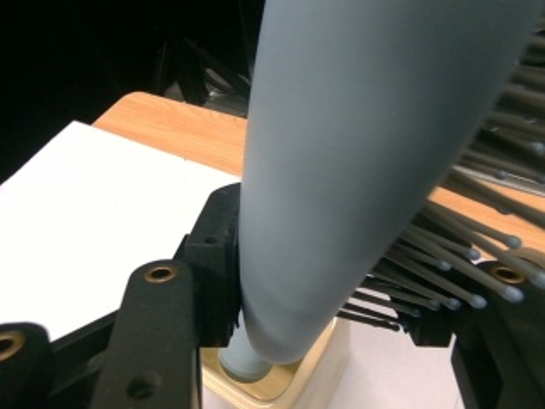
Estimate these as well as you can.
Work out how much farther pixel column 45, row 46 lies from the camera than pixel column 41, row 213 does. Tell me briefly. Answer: 65.0 cm, approximately.
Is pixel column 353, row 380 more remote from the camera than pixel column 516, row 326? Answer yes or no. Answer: Yes
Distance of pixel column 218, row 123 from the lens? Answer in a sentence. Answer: I'd estimate 48.2 cm.
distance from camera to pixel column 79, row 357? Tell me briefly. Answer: 6.5 cm.
